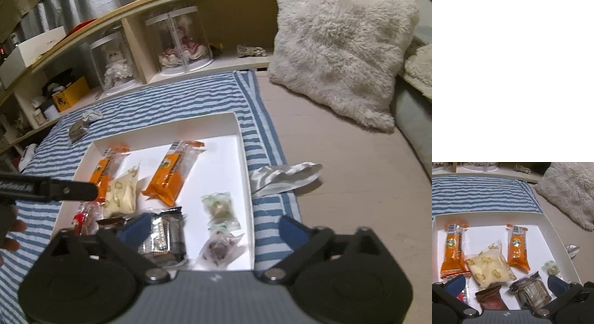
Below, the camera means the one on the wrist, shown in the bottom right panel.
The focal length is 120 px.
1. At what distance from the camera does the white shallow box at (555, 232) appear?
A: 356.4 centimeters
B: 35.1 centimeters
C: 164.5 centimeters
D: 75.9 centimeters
B: 35.1 centimeters
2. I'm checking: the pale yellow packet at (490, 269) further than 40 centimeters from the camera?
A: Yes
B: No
B: No
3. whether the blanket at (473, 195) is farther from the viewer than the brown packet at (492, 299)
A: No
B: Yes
B: Yes
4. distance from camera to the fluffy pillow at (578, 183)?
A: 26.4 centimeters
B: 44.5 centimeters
B: 44.5 centimeters
